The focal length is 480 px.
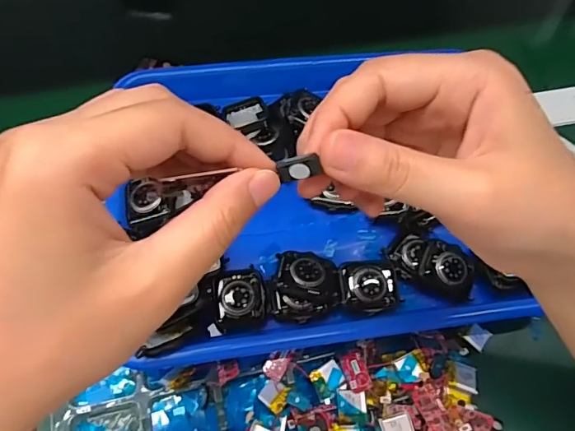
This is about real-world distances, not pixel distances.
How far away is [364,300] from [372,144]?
183mm

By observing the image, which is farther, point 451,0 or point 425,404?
point 451,0

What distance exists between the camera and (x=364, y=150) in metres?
0.16

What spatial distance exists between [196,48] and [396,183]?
3.809 feet

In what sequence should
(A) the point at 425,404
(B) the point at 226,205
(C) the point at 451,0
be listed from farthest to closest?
1. (C) the point at 451,0
2. (A) the point at 425,404
3. (B) the point at 226,205

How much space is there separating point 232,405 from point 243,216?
20.3 cm

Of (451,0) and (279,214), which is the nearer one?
(279,214)

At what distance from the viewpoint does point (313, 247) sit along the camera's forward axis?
363 millimetres

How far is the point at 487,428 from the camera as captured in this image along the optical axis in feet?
0.97

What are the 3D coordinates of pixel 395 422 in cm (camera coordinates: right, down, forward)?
(6.6, 12.7, 29.2)

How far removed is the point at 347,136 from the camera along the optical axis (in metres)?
0.16

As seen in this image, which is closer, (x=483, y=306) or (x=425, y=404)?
(x=425, y=404)

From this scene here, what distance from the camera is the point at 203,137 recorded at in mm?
149

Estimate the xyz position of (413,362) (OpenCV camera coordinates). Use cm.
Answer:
(8.3, 9.7, 31.5)

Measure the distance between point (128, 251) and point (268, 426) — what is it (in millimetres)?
213

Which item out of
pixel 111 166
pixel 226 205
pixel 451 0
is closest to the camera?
pixel 111 166

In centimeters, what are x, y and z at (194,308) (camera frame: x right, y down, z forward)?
(-6.1, 6.1, 31.5)

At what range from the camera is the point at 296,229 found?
366mm

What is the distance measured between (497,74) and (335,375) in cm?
22.4

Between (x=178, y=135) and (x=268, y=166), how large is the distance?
0.109 feet

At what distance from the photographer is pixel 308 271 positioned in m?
0.33

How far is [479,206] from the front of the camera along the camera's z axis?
158 mm

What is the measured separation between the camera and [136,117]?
0.441 feet
